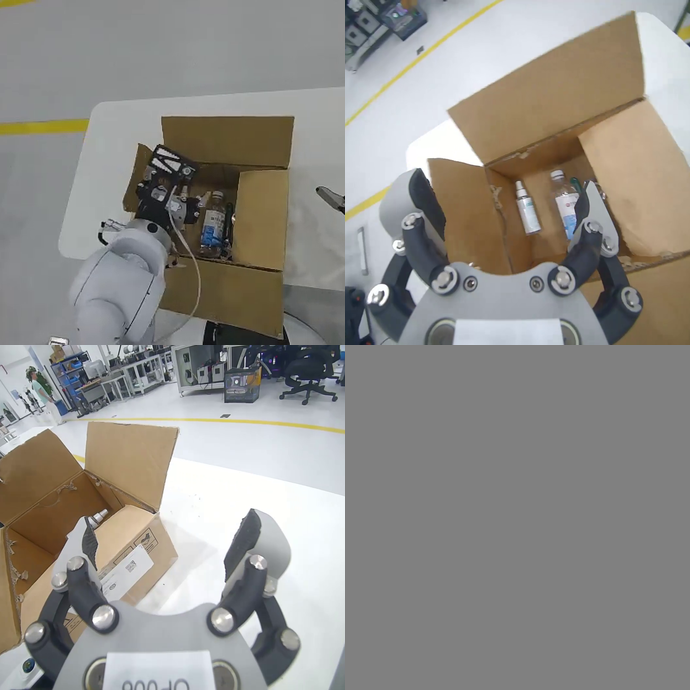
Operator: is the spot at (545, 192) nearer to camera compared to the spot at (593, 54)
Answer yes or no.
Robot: No.
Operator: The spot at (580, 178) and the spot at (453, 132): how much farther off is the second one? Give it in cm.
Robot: 15.9
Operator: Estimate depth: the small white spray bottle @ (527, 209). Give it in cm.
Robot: 40.4
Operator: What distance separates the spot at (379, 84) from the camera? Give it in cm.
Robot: 192.4
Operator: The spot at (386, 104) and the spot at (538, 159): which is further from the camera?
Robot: spot at (386, 104)
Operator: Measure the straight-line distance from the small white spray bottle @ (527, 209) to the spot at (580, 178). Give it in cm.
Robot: 15.8
